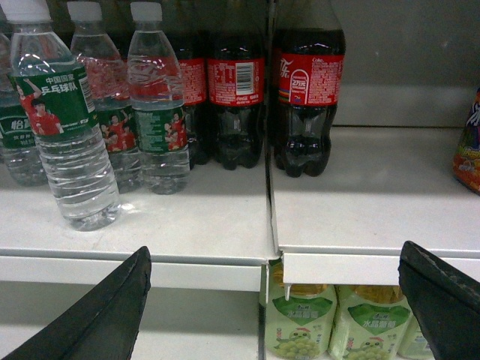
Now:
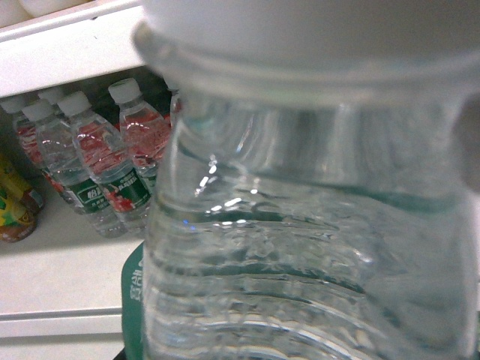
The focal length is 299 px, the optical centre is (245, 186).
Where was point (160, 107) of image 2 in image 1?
[119, 44]
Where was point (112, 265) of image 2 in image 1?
[19, 211]
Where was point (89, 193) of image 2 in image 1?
[14, 123]
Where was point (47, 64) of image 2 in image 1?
out of view
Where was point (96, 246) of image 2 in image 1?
[4, 192]
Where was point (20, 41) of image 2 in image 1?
out of view
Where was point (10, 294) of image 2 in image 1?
out of view
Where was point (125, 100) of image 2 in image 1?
[81, 18]
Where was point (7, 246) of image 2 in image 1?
out of view
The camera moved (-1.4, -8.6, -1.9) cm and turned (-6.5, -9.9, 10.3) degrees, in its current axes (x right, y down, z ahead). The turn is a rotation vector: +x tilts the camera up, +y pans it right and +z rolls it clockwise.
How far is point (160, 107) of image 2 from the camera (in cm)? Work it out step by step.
Same point in image 1: (119, 44)
Lens distortion: small
With the camera's turn undone = (119, 44) rotated by (6.5, 9.9, -10.3) degrees = (145, 32)
Shift in y = 32 − 107 = -75 px
Pixels from centre = 32 − 186 = -154 px
Depth = (focal length × move down − pixels from centre × move ahead) ÷ shift = (299 × (-8.6) − (-154) × (-1.9)) ÷ (-75) = (-2571.4 − 292.6) ÷ (-75) = -2864 ÷ (-75) = 38.2 cm
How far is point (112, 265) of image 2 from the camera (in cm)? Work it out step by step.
Same point in image 1: (19, 211)
Lens distortion: small
With the camera's turn undone = (19, 211) rotated by (6.5, 9.9, -10.3) degrees = (97, 208)
Shift in y = 208 − 265 = -57 px
Pixels from centre = 208 − 186 = 22 px
Depth = (focal length × move down − pixels from centre × move ahead) ÷ shift = (299 × (-8.6) − 22 × (-1.9)) ÷ (-57) = (-2571.4 − (-41.8)) ÷ (-57) = -2529.6 ÷ (-57) = 44.4 cm
